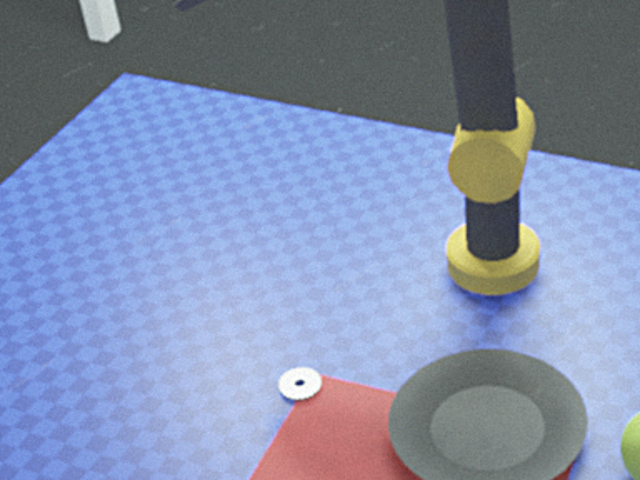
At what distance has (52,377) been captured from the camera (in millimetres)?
1393

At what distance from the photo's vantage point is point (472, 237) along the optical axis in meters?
1.409

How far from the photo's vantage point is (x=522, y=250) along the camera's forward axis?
4.680 feet

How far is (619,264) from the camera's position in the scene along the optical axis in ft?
4.733

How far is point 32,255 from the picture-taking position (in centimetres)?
157.3

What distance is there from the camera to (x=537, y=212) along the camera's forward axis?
1537mm

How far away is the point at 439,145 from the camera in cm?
167.6

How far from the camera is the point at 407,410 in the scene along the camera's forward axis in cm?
127.4
